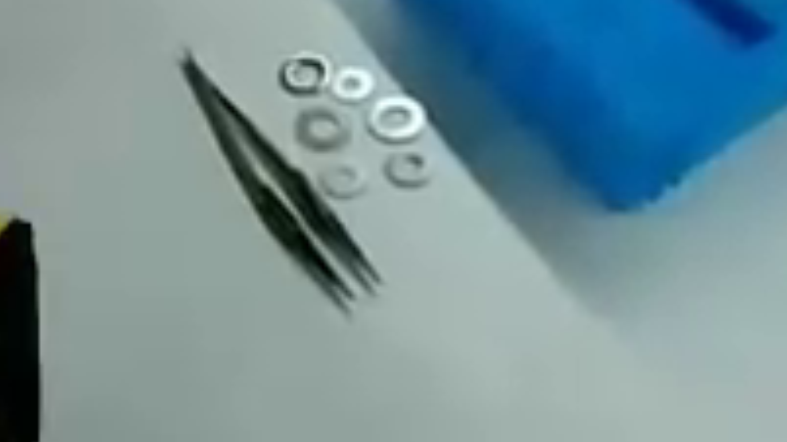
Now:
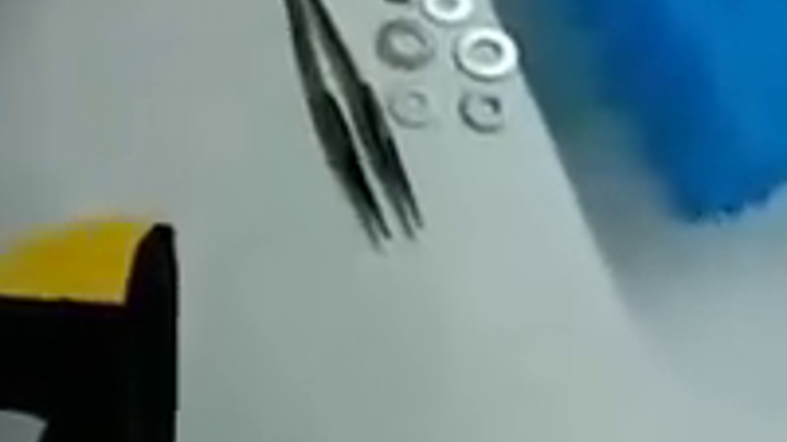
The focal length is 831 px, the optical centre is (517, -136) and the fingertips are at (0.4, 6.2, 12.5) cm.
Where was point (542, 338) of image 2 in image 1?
[512, 352]
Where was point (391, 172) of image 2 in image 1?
[340, 243]
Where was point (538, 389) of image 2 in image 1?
[521, 397]
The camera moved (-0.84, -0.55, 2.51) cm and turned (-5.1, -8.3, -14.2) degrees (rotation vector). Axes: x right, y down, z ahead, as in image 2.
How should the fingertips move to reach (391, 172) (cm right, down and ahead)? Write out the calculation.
Match in image 1: (340, 243)
Lens distortion: too large to triangulate
Depth by eye ≈ 22.2 cm
Right of the camera ≈ -3.6 cm
Down from the camera ≈ 8.8 cm
Offset = (right, down, depth) - fingertips = (-3.6, 8.8, 22.2) - (0.4, 6.2, 12.5) = (-4.0, 2.6, 9.7) cm
If I closed now, would that point be between the fingertips? no
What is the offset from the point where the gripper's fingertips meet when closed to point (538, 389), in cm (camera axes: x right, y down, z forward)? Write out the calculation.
Match in image 1: (521, 397)
Lens distortion: large, but it mostly cancels out here
Corrected for the turn = (521, 397) rotated by (5.1, 8.3, 14.2) degrees = (522, 299)
Parallax in y = 299 - 389 = -90 px
Pixels from centre = 299 - (-136) = 435 px
Depth = (focal length × move down - pixels from centre × move ahead) / parallax = (831 × (-0.55) - 435 × 2.51) / (-90) = (-457.05 - 1091.85) / (-90) = -1548.9 / (-90) = 17.2 cm
Right of the camera ≈ 0.5 cm
Down from the camera ≈ 12.7 cm
Offset = (right, down, depth) - fingertips = (0.5, 12.7, 17.2) - (0.4, 6.2, 12.5) = (0.1, 6.5, 4.7) cm
If I closed now, would that point be between the fingertips? no
